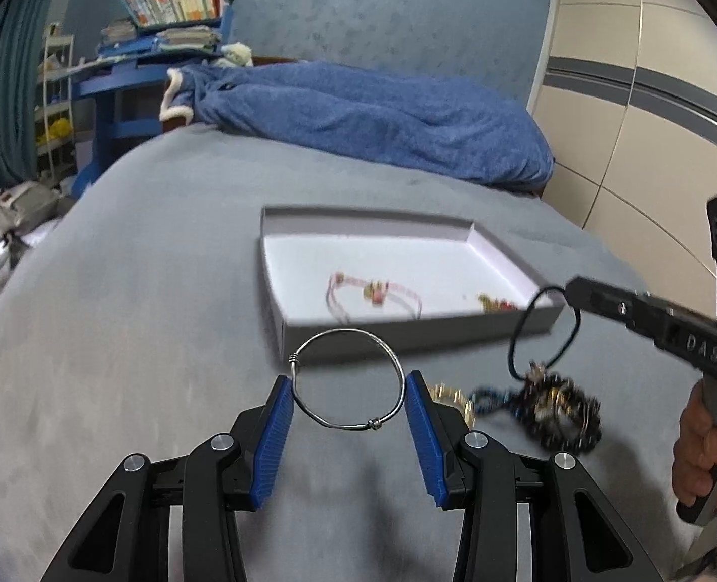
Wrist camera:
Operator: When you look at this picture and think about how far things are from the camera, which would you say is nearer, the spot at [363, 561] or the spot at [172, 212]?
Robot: spot at [363, 561]
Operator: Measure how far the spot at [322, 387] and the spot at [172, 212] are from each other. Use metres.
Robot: 0.308
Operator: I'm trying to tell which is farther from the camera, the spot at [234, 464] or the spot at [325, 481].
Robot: spot at [325, 481]
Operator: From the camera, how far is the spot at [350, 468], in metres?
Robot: 0.144
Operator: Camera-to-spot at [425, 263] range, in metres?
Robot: 0.348
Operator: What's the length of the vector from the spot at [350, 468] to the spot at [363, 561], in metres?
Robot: 0.053
